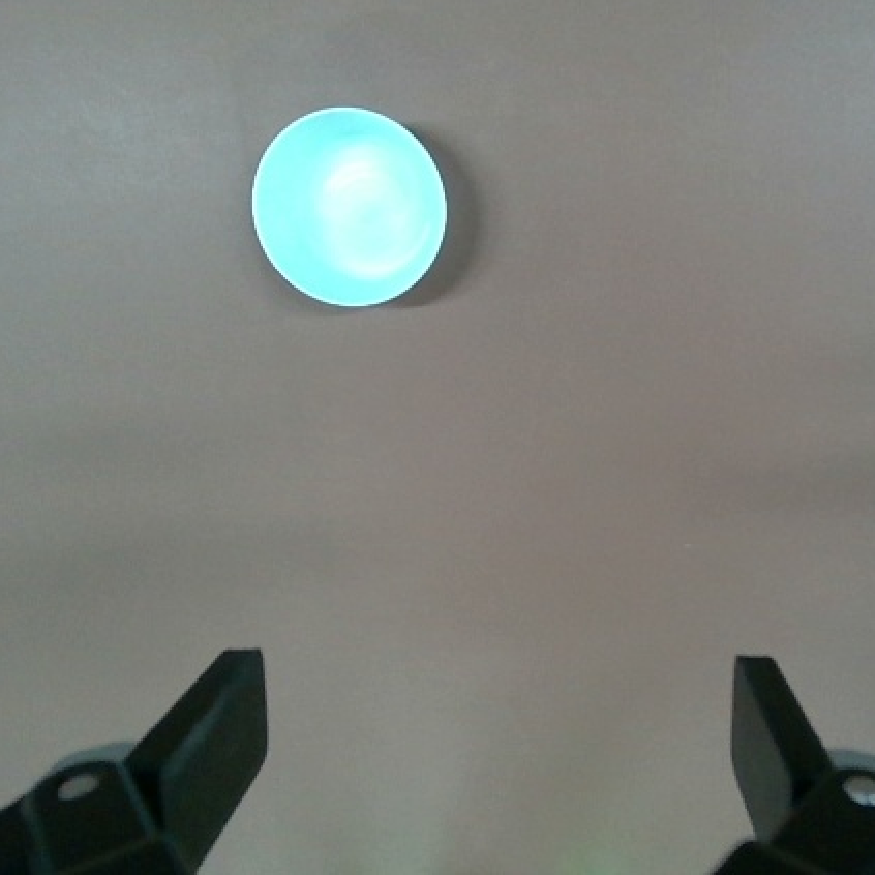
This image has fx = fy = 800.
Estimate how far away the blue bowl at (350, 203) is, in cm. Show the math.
True size: about 12.2 cm
Edges: (349, 108), (349, 305)
Size in pixels = 305 - 108 = 197 px
Distance = focal length * true size / size in pixels = 800 * 12.2 / 197 = 49.5 cm
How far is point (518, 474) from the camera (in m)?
0.573
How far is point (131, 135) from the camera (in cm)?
52.3
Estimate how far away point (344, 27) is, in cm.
50.7
